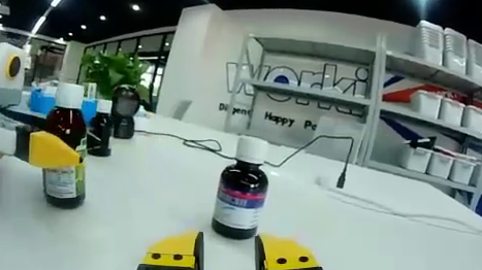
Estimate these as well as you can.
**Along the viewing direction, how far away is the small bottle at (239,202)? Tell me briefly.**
Relative to the camera, the small bottle at (239,202) sits at a depth of 0.188 meters.

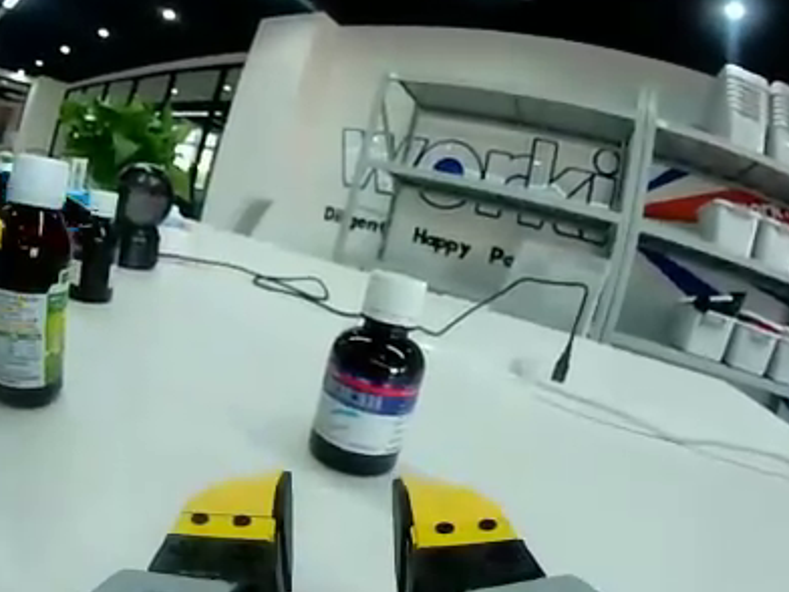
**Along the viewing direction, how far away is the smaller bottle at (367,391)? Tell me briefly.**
Relative to the camera, the smaller bottle at (367,391) sits at a depth of 0.187 meters.

